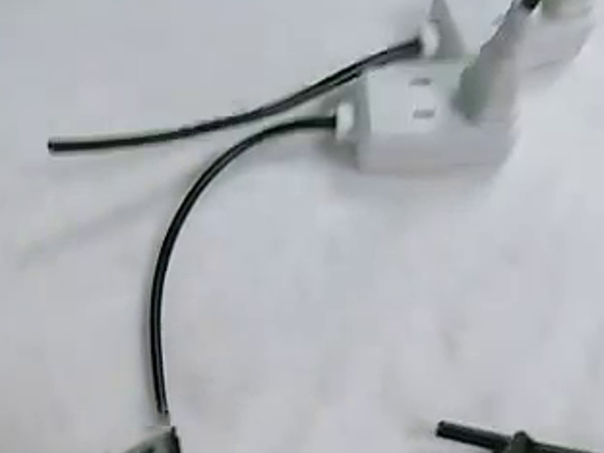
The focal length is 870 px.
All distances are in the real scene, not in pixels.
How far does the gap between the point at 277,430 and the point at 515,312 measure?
0.081 meters

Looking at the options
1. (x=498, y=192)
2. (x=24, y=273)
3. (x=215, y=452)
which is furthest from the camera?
(x=498, y=192)

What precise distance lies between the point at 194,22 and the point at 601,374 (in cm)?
17.7

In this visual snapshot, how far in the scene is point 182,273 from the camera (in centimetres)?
26.7

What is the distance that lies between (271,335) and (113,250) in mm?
57

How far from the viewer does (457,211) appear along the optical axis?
28.4 centimetres

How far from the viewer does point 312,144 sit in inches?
11.48

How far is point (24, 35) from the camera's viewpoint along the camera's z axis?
0.304 m

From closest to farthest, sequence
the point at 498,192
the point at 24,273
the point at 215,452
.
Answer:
the point at 215,452
the point at 24,273
the point at 498,192

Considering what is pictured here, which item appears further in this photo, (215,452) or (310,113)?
(310,113)

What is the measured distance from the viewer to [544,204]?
287 mm

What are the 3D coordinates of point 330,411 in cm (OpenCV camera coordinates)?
(0.8, 5.3, 25.0)

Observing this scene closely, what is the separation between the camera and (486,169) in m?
0.291

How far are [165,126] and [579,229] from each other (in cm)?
13.7

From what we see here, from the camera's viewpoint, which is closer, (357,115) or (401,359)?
(401,359)

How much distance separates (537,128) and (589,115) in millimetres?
19

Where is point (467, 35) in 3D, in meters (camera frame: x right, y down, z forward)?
(0.052, -0.060, 0.291)

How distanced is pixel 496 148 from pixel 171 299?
0.111 meters

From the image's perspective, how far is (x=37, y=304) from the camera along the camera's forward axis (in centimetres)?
25.8

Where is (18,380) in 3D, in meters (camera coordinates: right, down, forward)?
(-0.082, 0.045, 0.247)

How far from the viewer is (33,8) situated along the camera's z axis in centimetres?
30.9

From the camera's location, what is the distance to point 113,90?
296mm

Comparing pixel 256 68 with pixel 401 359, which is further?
pixel 256 68
